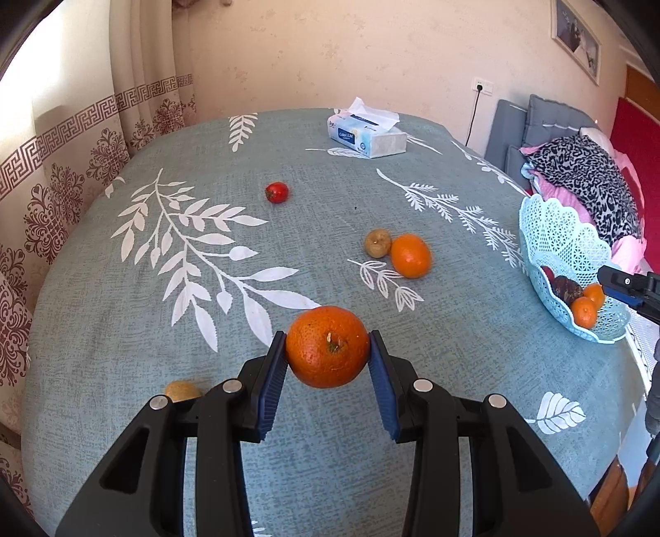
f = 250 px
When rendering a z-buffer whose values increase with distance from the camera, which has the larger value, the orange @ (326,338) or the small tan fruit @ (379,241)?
the small tan fruit
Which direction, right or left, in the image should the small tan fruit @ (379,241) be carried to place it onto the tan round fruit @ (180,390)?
left
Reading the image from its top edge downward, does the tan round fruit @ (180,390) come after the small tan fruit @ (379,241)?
yes
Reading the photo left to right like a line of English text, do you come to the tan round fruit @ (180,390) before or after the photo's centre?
before
